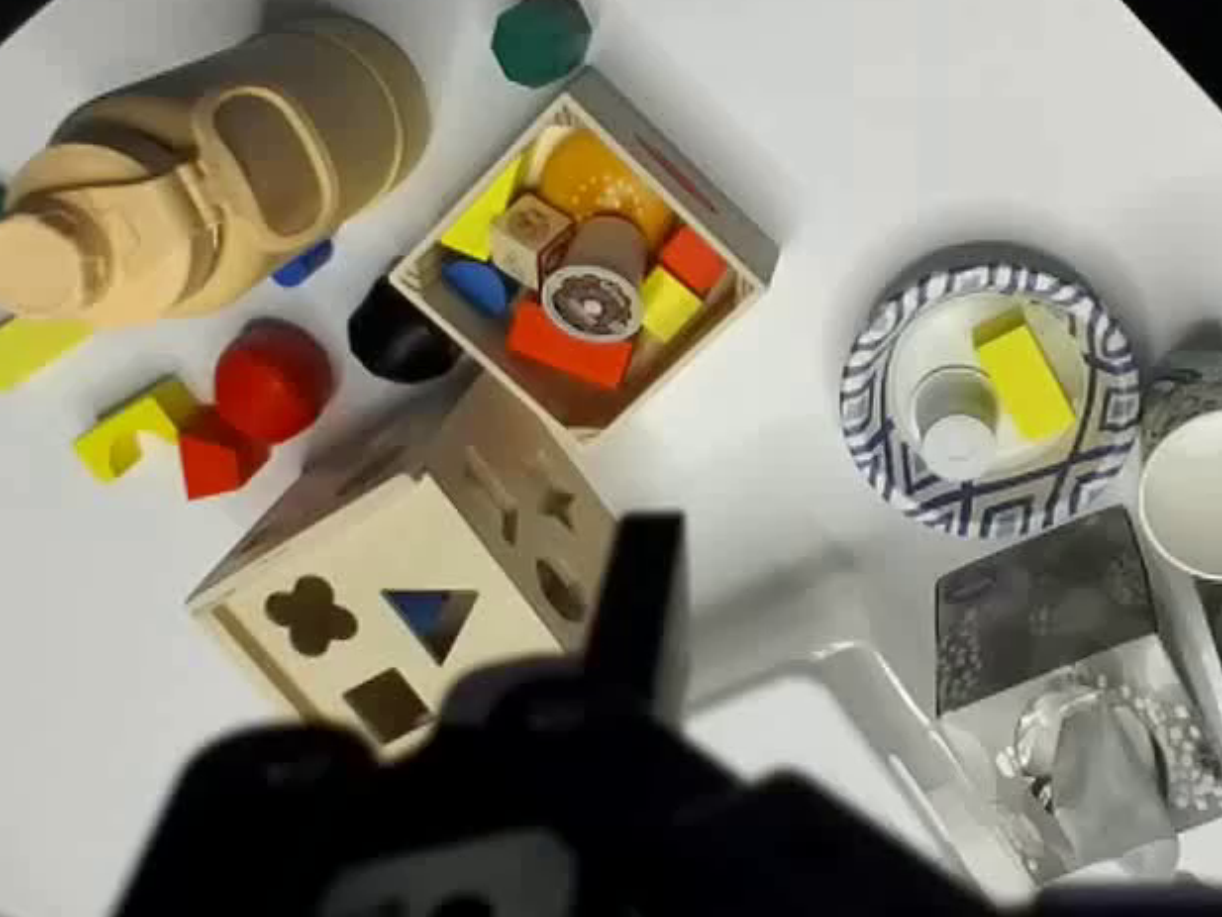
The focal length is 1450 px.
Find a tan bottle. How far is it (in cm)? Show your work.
Position in the image: (204, 167)
Edges: (158, 77), (243, 292)
Apparent size = sqrt((243 - 158)^2 + (292 - 77)^2) = 231 px
Real size: about 8.9 cm
Depth = focal length * real size / apparent size = 1450 * 8.9 / 231 = 55.9 cm
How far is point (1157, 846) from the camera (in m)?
0.72
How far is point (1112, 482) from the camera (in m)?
0.76
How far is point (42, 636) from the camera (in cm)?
88.2
